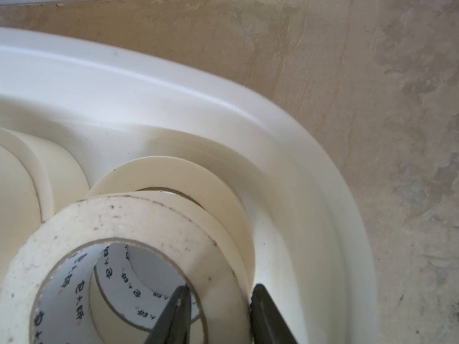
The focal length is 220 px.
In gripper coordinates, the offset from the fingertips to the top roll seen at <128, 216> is 3.9 cm left, 3.1 cm up and 1.4 cm forward.
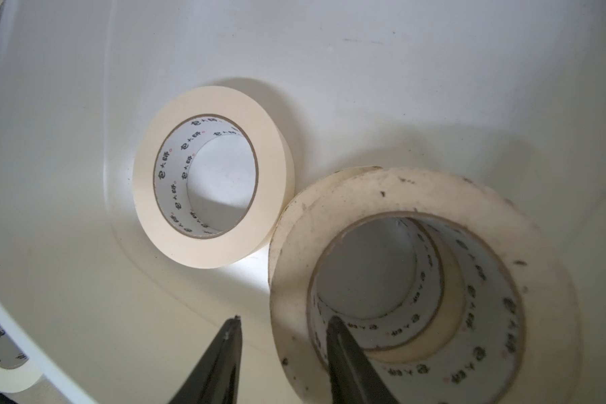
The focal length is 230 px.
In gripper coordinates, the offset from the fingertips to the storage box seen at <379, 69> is 7.1 cm right, 9.4 cm up and 12.8 cm forward.
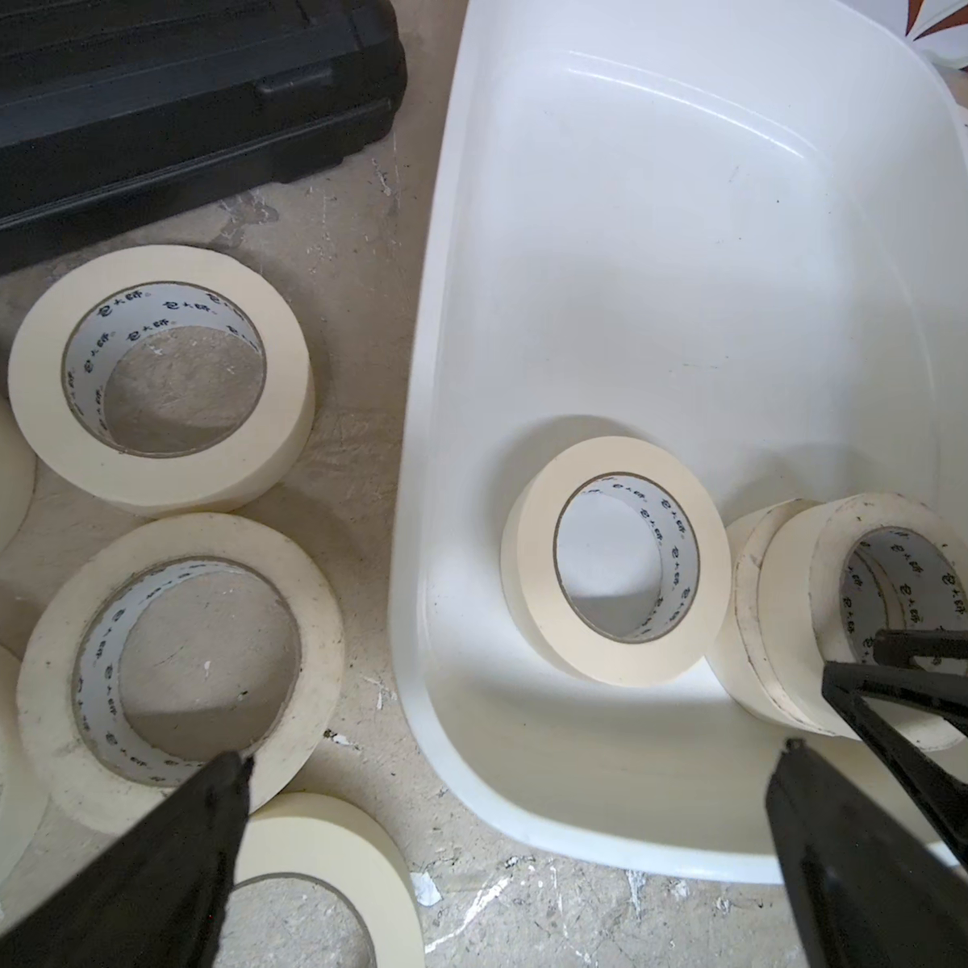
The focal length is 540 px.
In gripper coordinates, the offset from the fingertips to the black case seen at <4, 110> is 20.1 cm left, 11.2 cm up and 18.6 cm forward.
